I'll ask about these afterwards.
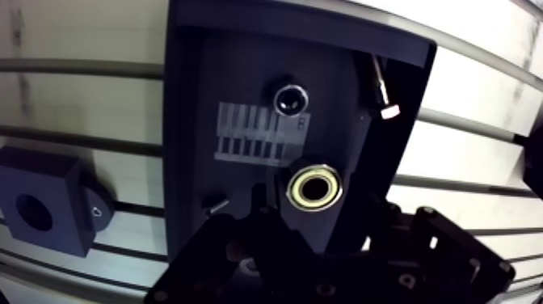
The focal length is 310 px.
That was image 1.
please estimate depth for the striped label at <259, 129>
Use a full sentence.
Looking through the camera, the striped label at <259, 129> is about 17.2 cm away.
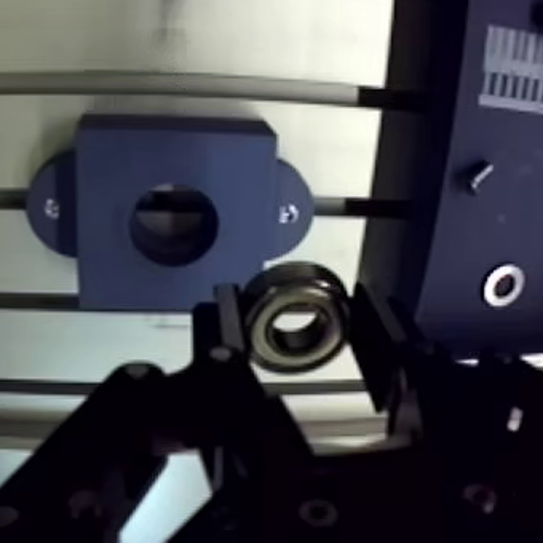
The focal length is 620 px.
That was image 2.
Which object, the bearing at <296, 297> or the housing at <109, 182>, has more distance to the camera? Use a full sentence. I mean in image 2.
Given the bearing at <296, 297> and the housing at <109, 182>, the farther one from the lens is the housing.
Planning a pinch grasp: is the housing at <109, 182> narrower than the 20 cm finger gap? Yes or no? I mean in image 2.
yes
